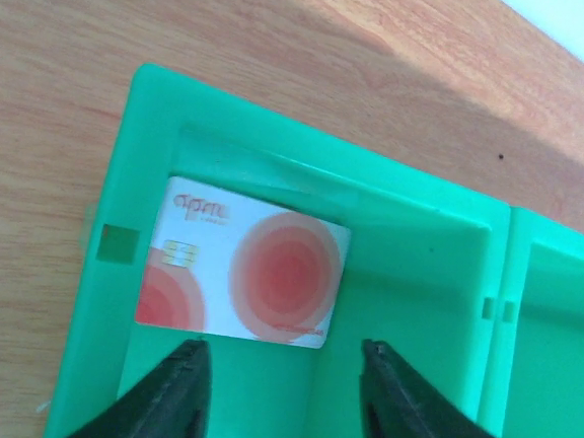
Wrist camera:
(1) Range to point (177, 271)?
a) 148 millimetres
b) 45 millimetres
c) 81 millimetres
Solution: a) 148 millimetres
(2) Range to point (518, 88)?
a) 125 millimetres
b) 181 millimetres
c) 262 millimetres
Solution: c) 262 millimetres
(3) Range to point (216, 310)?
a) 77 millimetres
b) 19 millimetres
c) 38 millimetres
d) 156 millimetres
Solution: d) 156 millimetres
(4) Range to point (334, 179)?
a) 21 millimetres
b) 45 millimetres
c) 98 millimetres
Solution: c) 98 millimetres
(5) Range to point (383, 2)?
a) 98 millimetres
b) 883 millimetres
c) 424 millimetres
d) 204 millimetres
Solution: d) 204 millimetres
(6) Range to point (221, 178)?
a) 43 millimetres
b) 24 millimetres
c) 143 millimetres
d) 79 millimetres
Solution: c) 143 millimetres
